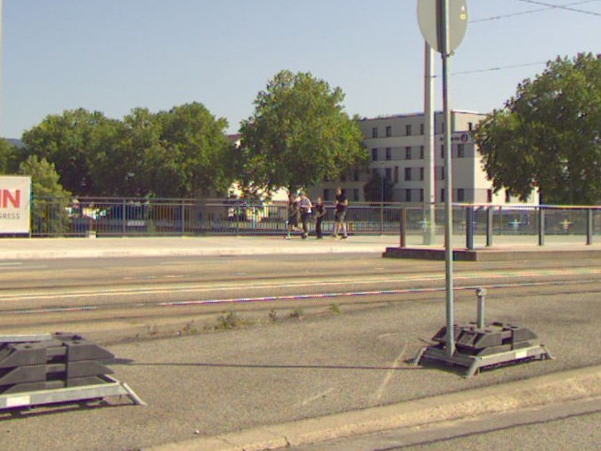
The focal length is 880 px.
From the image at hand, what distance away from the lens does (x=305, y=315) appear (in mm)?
9016

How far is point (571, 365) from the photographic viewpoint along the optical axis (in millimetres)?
7171

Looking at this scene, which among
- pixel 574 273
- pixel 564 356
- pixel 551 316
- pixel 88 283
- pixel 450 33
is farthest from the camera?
pixel 574 273

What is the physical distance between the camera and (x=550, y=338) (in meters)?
8.23

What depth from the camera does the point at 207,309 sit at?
8.51 meters

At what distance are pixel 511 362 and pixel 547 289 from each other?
5.06 m

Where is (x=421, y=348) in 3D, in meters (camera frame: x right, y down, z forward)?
(0.95, 0.95, 7.36)

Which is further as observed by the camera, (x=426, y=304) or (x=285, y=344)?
(x=426, y=304)

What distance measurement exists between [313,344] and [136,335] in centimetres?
155

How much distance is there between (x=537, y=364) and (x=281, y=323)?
236cm

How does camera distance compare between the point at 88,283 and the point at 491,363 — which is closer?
the point at 491,363

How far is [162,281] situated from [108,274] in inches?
54.3

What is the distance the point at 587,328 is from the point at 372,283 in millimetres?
3815

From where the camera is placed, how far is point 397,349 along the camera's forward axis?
762cm

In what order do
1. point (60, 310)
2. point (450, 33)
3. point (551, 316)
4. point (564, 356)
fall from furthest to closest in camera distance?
point (551, 316), point (60, 310), point (564, 356), point (450, 33)

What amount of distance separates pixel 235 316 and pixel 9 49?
14.8 feet

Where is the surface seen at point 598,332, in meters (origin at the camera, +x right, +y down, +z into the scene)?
(2.72, 0.94, 8.70)

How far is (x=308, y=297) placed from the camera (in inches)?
404

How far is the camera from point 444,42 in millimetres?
7042

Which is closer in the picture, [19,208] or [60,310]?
[60,310]

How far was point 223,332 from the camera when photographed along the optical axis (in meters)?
8.12

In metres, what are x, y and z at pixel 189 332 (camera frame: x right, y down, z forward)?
(-1.02, 0.93, 7.91)

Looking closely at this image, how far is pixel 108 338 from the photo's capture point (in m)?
7.56
